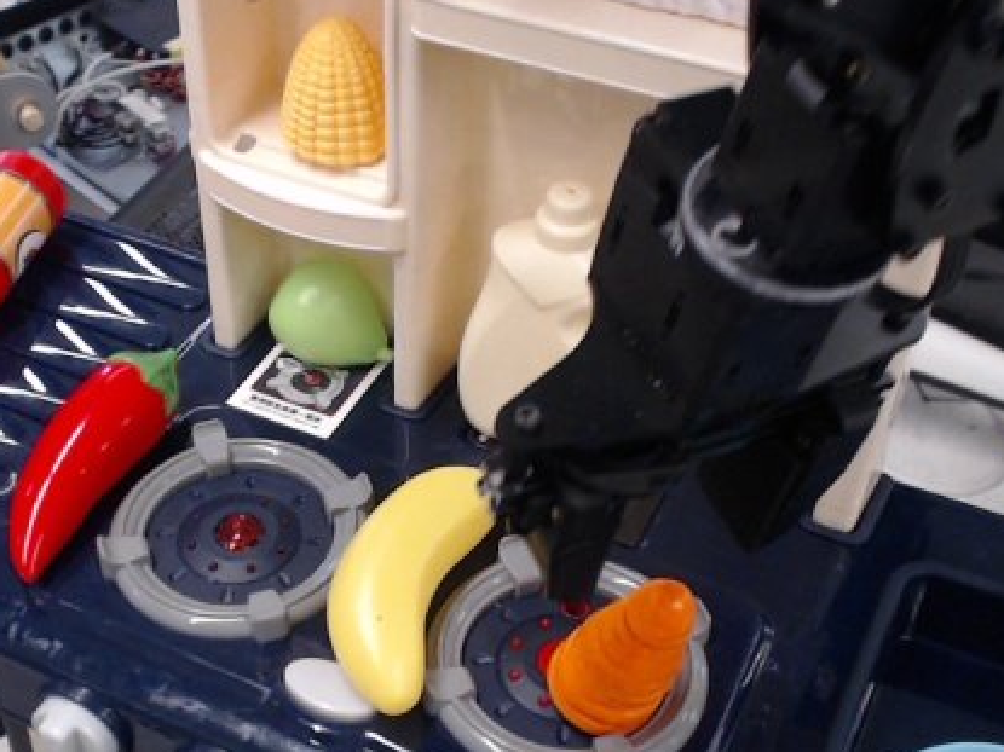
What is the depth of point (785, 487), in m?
0.350
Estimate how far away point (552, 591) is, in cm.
33.6
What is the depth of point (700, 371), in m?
0.289
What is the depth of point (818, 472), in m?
0.338
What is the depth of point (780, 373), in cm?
29.6
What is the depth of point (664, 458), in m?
0.320
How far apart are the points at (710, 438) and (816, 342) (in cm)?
3.9
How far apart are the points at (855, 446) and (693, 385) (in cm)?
6.1
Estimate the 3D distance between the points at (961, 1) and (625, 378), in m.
0.112
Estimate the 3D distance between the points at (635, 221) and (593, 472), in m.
0.052
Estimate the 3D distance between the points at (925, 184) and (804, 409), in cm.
9.8
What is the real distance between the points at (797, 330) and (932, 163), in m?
0.055
